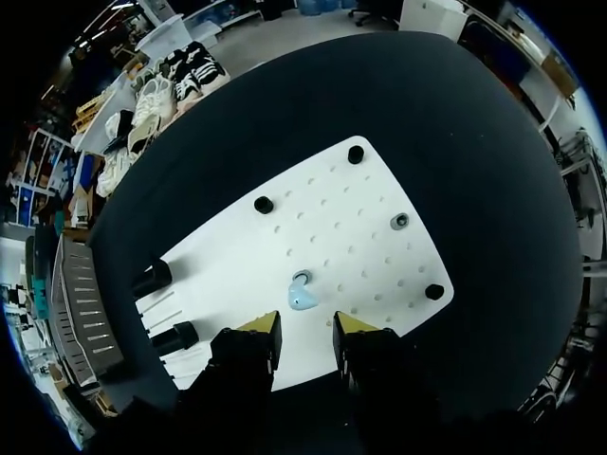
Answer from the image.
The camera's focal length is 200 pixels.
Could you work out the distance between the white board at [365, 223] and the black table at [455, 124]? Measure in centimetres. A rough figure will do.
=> 16 centimetres
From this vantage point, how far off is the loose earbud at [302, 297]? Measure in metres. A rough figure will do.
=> 0.11 metres
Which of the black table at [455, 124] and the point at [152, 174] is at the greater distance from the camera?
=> the point at [152, 174]
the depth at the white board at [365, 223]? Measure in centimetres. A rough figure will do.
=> 14 centimetres
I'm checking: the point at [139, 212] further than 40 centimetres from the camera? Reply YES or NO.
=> NO
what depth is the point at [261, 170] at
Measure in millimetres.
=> 164 millimetres
